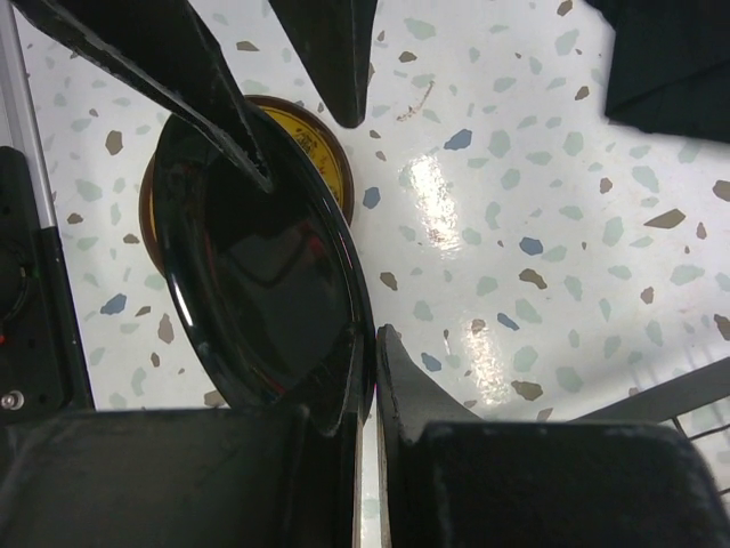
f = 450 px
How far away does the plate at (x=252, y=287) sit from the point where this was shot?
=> about 19.5 cm
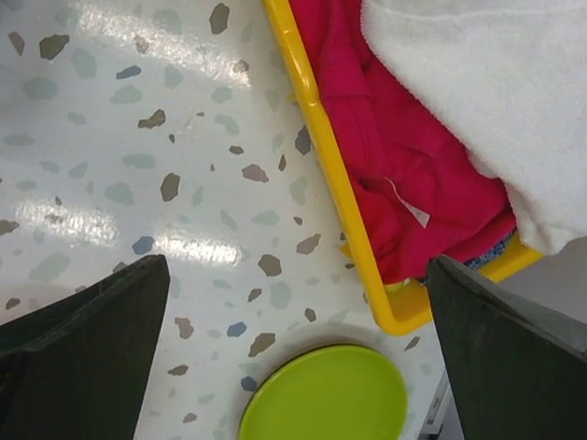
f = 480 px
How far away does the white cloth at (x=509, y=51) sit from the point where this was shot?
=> about 27.6 cm
